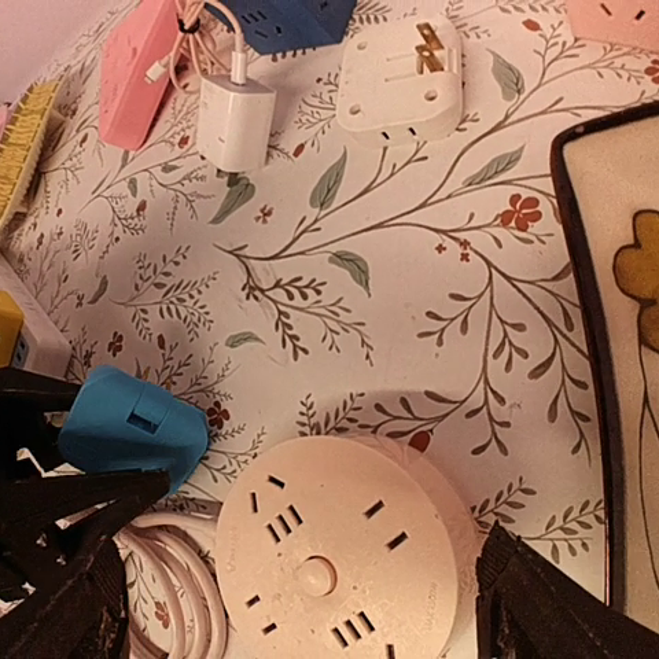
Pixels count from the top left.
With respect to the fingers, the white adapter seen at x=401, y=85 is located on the right.
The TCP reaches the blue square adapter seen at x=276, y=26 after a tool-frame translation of 1 cm left, 14 cm up and 21 cm forward.
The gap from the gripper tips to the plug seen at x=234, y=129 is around 19 cm.
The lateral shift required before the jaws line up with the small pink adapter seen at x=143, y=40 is 11 cm left.
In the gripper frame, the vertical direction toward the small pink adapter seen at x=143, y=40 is up.
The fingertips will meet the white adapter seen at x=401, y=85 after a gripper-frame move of 4 cm right, 10 cm up and 14 cm forward.
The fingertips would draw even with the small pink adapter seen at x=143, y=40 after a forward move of 27 cm.
